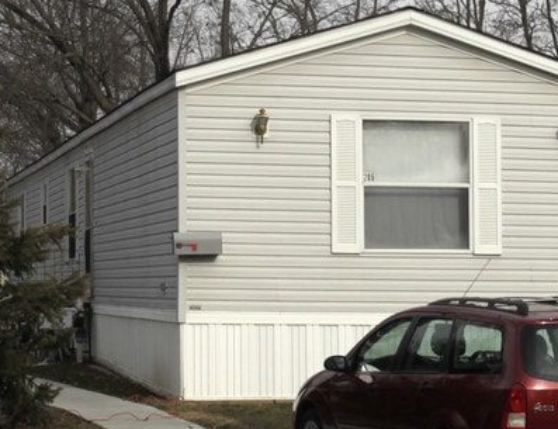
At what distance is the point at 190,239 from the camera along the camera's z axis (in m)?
17.9

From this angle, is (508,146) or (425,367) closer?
(425,367)

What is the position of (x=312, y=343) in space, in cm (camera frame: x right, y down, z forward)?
(43, 165, 1851)

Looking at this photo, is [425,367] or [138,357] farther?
[138,357]

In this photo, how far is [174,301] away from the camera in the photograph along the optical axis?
18.3 m

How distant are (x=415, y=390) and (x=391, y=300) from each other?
758 centimetres

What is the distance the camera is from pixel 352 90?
61.4ft

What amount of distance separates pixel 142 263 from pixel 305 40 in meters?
4.02

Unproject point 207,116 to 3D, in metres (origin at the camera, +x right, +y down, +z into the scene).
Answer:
(-0.90, -1.24, 18.34)

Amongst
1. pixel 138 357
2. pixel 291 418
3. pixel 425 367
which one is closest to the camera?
pixel 425 367

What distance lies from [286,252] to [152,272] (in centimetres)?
217

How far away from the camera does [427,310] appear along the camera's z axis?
456 inches

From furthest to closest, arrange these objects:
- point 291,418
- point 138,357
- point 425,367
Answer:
point 138,357 > point 291,418 > point 425,367

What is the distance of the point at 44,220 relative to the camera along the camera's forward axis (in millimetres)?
29075

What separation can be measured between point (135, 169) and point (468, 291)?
5.06 m

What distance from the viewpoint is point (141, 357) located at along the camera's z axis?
2040 centimetres

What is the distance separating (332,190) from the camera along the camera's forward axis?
1849cm

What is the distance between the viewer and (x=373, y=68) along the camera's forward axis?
18758mm

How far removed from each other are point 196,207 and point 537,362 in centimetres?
848

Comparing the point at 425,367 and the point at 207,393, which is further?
the point at 207,393

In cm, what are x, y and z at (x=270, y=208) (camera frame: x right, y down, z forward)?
(-11, -7, 1840)

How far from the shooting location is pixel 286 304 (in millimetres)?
18453

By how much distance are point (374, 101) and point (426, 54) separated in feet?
3.08
